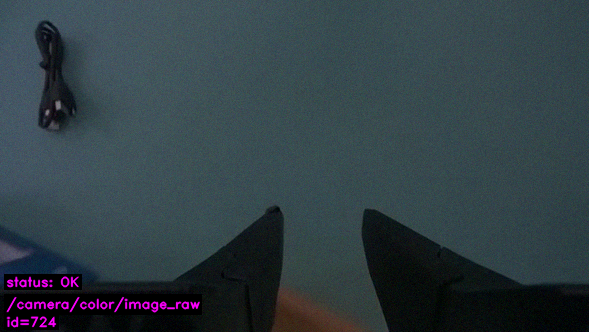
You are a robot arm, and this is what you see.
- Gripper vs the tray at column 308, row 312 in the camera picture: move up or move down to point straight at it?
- Down.
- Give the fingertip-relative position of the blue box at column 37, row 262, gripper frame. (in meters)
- 0.243 m left, 0.114 m down, 0.121 m forward.
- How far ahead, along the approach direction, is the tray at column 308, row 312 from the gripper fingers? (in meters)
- Around 0.120 m.
